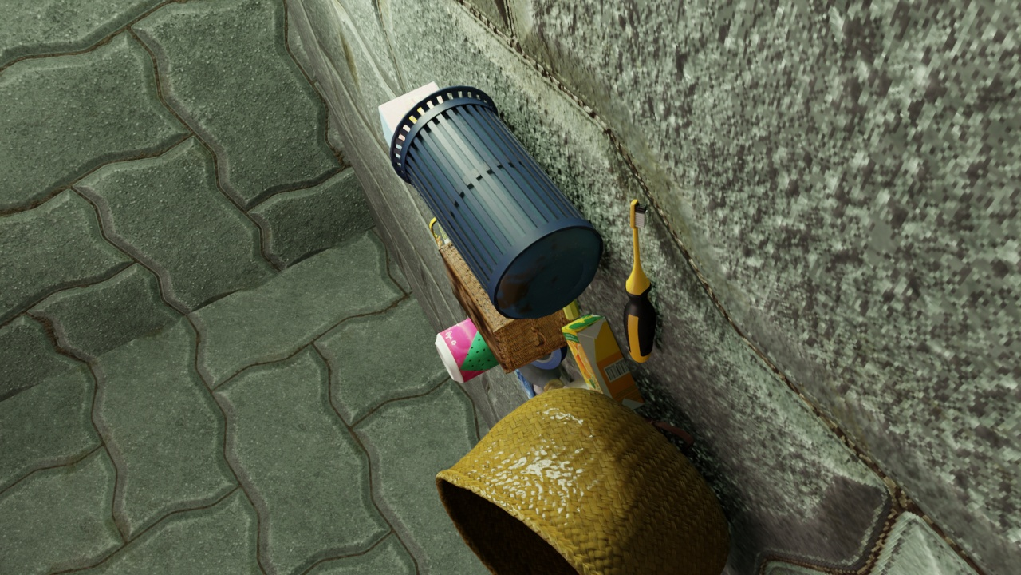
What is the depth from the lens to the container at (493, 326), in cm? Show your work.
Edge pixels: (448, 242), (527, 364)
Physical size across the view: about 20.4 cm
Size in pixels = sqrt((527 - 448)^2 + (364 - 242)^2) = 145 px
Focal length: about 730 px
Depth = focal length * physical size / size in pixels = 730 * 20.4 / 145 = 102.7 cm
